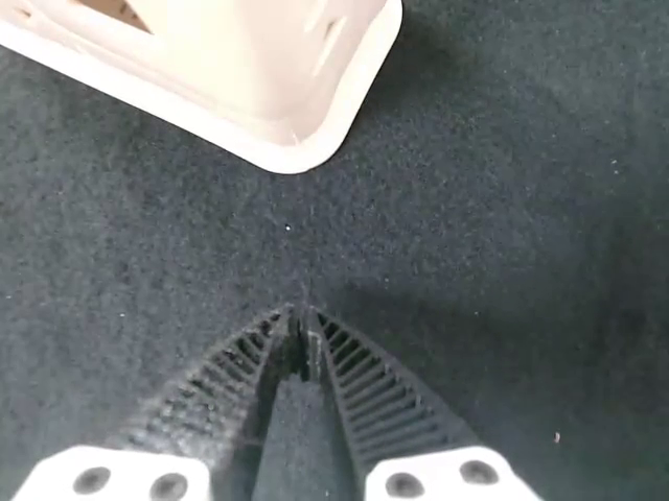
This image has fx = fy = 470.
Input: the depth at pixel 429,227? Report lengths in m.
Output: Somewhere near 0.153 m.
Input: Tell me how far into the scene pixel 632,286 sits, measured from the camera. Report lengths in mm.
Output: Looks like 148 mm.
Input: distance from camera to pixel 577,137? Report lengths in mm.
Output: Close to 153 mm.
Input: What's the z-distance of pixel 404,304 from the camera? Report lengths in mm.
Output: 147 mm, roughly.
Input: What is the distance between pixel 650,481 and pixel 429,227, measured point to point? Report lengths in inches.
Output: It's about 4.0 in.
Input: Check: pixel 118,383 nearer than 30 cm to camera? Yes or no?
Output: Yes.
